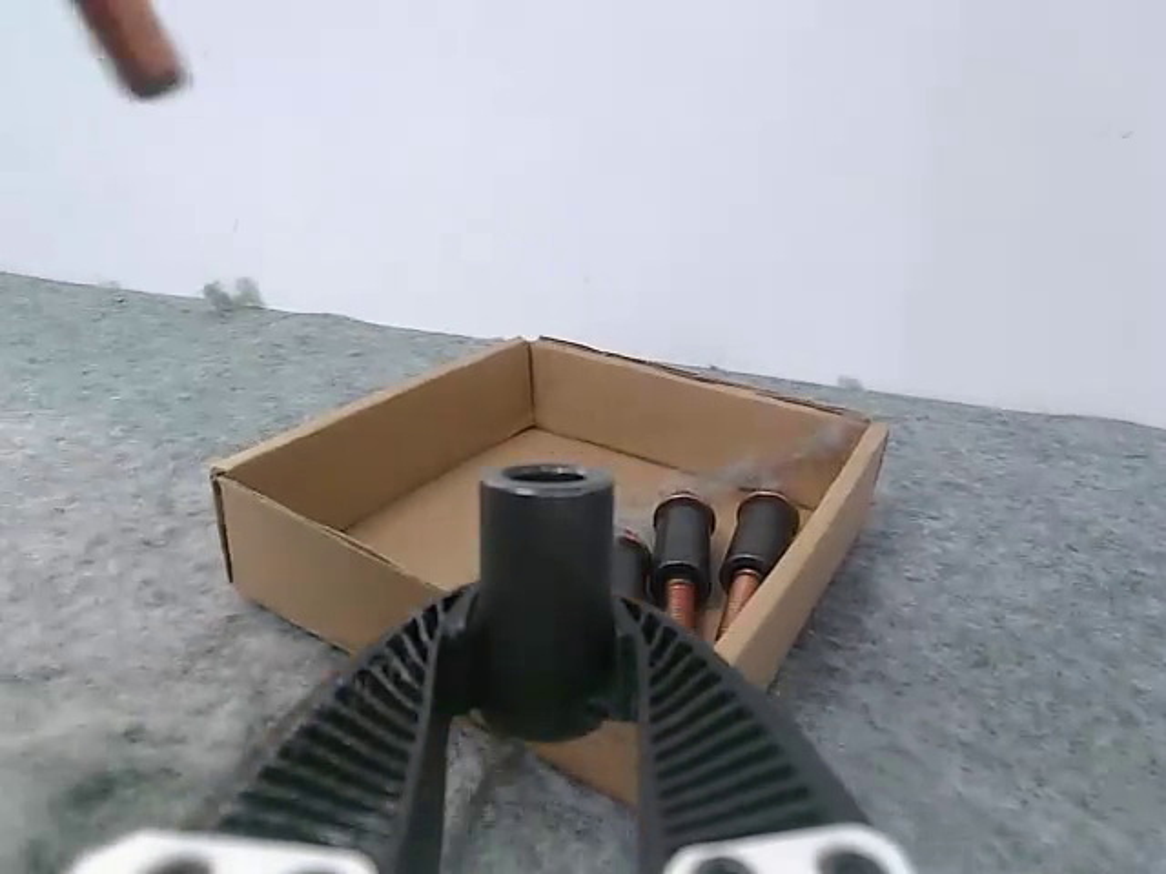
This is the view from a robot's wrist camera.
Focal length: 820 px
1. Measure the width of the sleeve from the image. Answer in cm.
1.9
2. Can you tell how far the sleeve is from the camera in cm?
10.8
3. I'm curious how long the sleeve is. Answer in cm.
3.8
